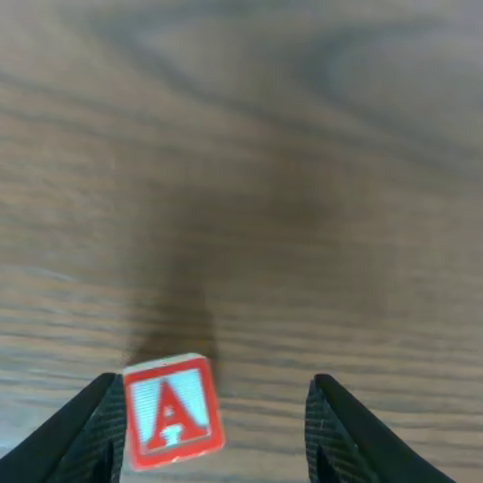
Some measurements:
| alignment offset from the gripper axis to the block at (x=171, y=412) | Left by 0.012 m / down by 0.034 m. |
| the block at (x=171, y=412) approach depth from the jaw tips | 0.026 m. |
